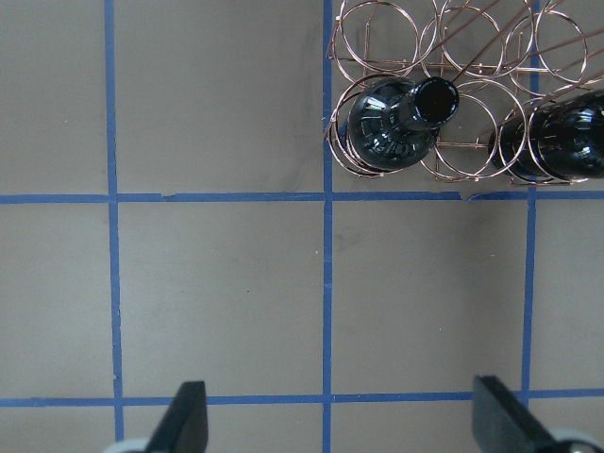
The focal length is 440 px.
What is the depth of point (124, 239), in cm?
49.9
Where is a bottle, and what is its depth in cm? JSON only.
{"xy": [397, 117], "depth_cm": 29.2}
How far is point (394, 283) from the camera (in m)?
0.511
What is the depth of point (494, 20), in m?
0.485
